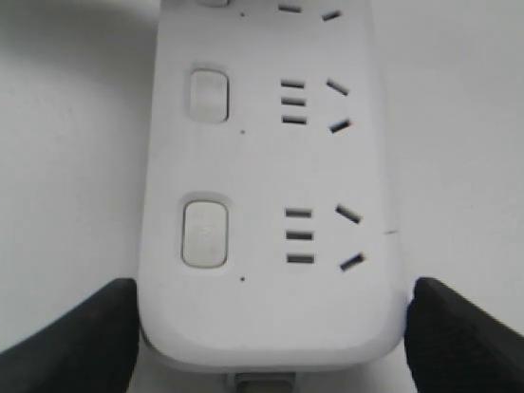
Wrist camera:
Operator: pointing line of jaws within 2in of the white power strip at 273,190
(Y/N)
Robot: Y
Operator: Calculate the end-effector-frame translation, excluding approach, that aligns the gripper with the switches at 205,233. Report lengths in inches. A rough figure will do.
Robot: 1in to the left / 1in up
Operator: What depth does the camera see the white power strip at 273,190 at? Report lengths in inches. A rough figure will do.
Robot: 4in
